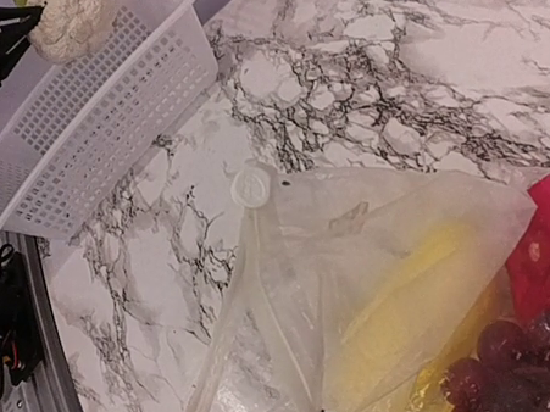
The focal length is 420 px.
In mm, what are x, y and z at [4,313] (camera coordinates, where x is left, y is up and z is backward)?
(332, -126, -428)

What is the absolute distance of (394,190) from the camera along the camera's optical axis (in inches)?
11.16

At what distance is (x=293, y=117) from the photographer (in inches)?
14.69

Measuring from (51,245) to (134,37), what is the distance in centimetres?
31.9

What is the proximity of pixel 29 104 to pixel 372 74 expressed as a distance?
19.24 inches

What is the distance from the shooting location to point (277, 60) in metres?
0.428

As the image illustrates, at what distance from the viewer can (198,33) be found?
405mm

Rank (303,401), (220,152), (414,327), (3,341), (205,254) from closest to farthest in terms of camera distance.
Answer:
1. (414,327)
2. (303,401)
3. (205,254)
4. (220,152)
5. (3,341)

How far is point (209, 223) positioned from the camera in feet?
1.190

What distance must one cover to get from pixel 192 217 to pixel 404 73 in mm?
226

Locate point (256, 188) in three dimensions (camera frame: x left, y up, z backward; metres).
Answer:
(0.015, 0.015, -0.349)

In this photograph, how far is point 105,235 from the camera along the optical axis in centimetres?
43.6

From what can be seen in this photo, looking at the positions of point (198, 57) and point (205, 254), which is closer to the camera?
point (205, 254)

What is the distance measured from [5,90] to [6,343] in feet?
1.183

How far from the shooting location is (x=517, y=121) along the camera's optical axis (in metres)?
0.262

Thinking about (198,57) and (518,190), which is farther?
(198,57)

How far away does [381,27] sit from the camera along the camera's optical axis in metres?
0.376

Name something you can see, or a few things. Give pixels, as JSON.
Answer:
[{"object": "zip-top bag", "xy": [285, 289]}]
